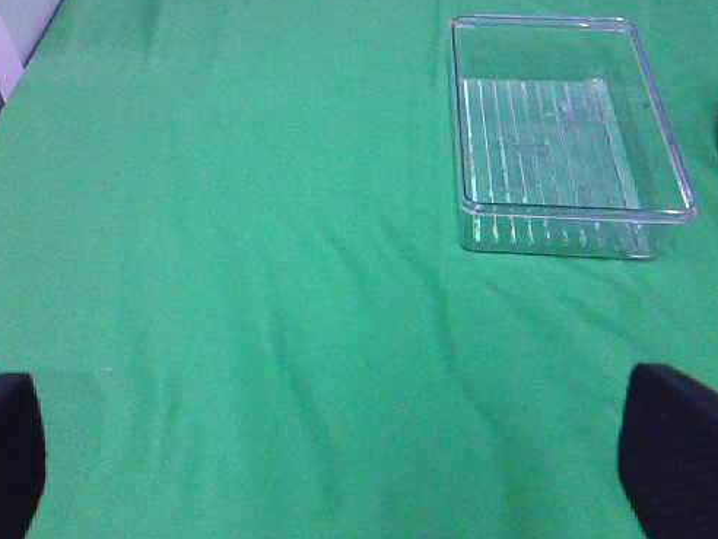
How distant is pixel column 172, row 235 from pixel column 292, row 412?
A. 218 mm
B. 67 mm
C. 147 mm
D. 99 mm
C
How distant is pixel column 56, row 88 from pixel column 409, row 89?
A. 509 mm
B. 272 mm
B
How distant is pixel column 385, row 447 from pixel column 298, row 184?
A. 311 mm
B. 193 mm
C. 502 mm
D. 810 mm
B
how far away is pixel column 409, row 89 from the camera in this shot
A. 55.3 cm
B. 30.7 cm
A
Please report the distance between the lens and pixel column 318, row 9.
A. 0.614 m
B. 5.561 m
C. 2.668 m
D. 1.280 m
A
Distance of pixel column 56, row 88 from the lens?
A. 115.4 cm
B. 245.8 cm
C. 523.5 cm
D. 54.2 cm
D
